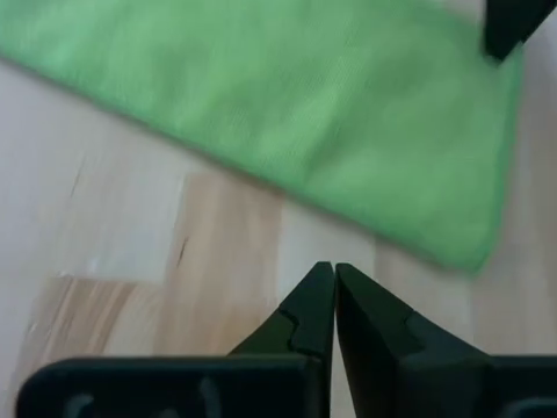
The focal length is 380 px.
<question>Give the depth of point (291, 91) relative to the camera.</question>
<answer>It's roughly 18.7 centimeters from the lens.</answer>
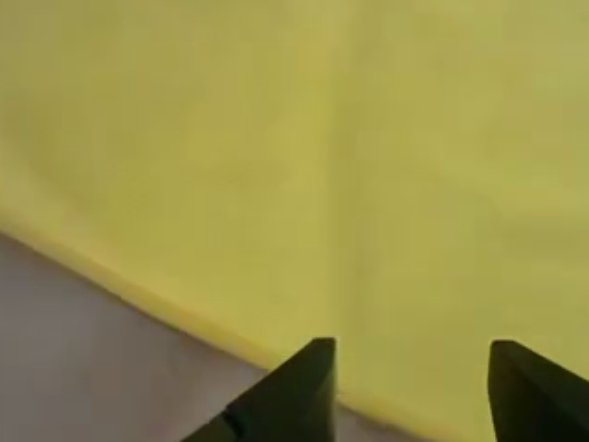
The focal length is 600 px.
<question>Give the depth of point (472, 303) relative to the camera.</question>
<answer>It's roughly 22.2 centimeters from the lens.</answer>
